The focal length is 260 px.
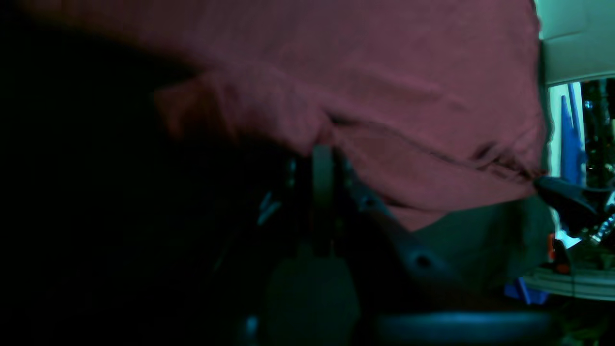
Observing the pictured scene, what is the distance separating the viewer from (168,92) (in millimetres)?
108

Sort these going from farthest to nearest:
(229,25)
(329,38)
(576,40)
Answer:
1. (576,40)
2. (329,38)
3. (229,25)

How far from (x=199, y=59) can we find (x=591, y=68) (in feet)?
2.663

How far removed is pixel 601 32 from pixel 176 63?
0.854m

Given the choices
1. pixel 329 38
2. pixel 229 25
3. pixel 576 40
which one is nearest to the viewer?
pixel 229 25

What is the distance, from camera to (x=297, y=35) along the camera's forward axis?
159mm

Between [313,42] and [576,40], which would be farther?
[576,40]

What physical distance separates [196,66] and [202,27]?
0.019 metres

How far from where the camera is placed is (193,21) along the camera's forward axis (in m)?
0.115

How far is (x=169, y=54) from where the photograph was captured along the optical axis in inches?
4.30

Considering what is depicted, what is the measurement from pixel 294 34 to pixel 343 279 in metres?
0.153

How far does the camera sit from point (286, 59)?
0.157m

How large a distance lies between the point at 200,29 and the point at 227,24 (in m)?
0.015

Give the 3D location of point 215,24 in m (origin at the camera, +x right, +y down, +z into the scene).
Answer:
(-0.046, -0.071, 0.121)

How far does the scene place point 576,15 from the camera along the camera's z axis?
58.1 cm

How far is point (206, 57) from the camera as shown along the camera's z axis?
4.71 inches

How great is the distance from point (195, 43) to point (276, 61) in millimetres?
49

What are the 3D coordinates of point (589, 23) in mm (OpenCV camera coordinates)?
(617, -339, 563)

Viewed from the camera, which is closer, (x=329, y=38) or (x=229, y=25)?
(x=229, y=25)

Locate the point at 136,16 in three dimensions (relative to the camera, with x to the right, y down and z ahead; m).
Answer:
(-0.069, -0.063, 0.102)

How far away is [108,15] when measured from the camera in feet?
0.315

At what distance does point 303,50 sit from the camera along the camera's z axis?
0.533 ft
